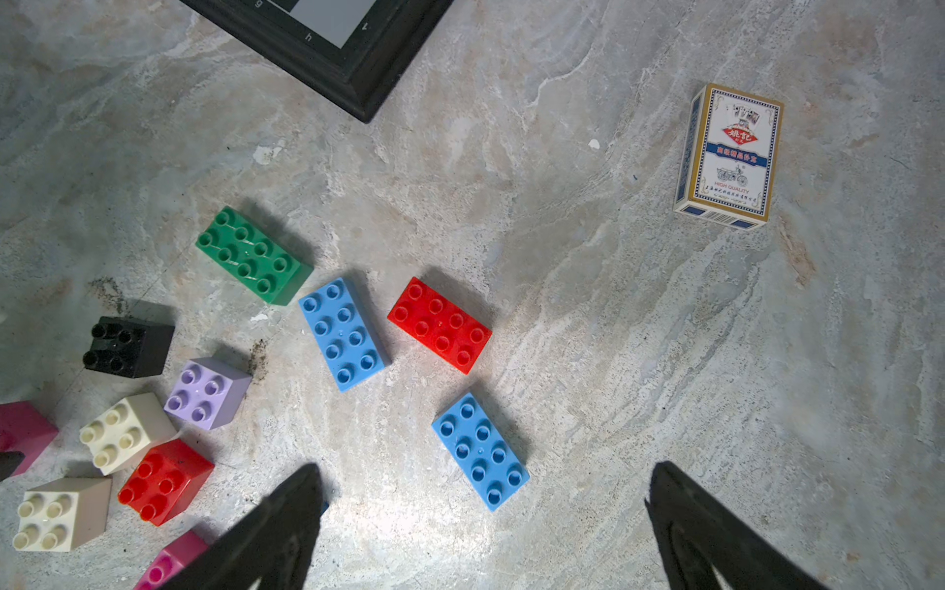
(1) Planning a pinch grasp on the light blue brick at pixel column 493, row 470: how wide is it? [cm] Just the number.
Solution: 3.1
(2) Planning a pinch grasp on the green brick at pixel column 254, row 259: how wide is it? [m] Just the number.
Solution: 0.031
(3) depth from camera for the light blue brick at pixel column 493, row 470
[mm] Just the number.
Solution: 205
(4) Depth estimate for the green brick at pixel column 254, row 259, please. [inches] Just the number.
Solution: 8.5
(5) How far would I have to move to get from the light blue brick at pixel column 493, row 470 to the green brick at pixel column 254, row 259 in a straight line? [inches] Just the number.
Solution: 7.8
